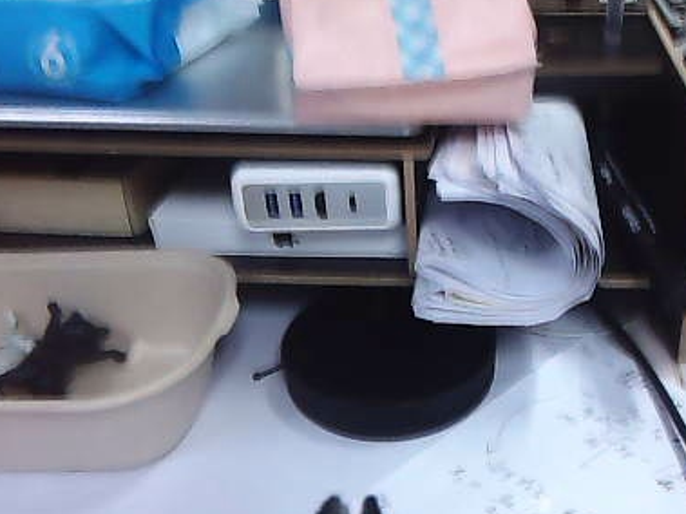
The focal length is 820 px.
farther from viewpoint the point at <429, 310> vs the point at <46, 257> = point at <46, 257>
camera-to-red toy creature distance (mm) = not visible
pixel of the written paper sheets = <623, 498>
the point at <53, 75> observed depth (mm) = 384
